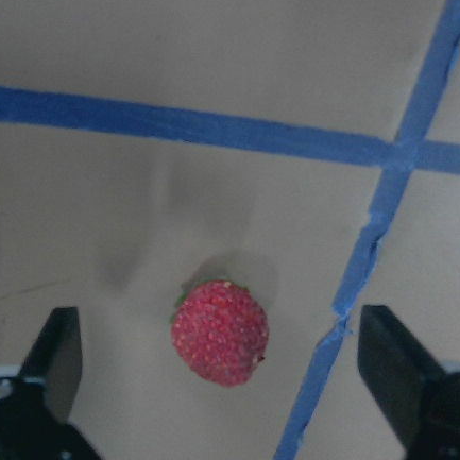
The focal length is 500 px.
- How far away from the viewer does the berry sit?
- 15 cm
